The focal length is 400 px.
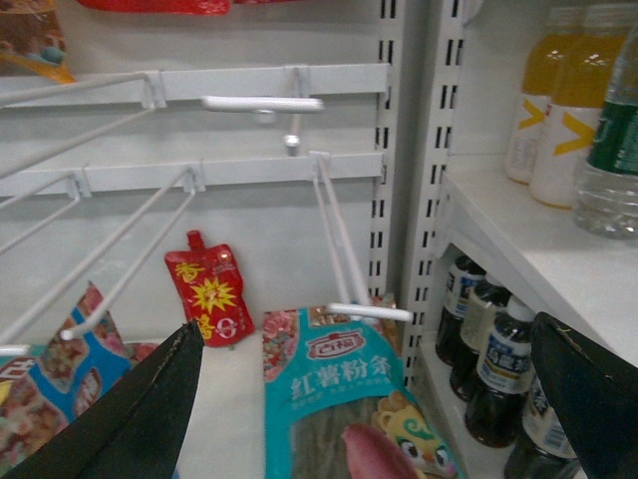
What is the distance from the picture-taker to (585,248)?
0.348m

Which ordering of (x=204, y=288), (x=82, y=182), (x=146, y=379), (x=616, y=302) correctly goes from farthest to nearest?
1. (x=204, y=288)
2. (x=82, y=182)
3. (x=616, y=302)
4. (x=146, y=379)

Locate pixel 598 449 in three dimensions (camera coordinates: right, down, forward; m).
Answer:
(0.054, 0.040, 0.081)

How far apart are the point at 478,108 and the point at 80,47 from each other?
445 mm

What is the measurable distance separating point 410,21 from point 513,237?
273mm

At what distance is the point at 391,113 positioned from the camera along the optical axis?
0.492 metres

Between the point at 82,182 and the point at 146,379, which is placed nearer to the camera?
the point at 146,379

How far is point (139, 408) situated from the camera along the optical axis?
71mm

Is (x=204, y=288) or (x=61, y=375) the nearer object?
(x=61, y=375)

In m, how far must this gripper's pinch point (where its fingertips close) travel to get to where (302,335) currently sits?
0.477

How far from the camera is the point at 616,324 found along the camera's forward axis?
0.863 ft

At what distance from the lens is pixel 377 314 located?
6.96 inches

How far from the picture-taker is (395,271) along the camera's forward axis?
63.8 cm

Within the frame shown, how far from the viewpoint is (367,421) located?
41.5 cm

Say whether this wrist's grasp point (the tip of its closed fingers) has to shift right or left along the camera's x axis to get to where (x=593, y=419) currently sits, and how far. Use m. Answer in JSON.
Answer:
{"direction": "right", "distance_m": 0.045}

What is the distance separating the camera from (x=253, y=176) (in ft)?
1.547

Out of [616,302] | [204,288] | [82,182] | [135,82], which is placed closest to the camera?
[616,302]

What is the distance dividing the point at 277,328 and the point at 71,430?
52.9cm

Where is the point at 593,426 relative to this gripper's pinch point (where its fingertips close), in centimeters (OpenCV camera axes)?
(4.5, 1.3, -1.9)

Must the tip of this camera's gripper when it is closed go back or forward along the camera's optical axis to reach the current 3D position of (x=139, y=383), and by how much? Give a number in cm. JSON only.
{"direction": "back", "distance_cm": 2.5}

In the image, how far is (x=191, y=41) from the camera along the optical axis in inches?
16.21

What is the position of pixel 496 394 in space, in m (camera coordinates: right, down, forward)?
(0.194, 0.165, 0.461)

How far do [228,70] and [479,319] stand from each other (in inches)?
15.84

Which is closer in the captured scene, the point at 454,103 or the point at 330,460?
the point at 330,460

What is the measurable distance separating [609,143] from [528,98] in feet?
0.444

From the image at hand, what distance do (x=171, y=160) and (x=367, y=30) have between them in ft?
0.869

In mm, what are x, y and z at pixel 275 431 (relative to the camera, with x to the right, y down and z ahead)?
(-58, 199, 442)
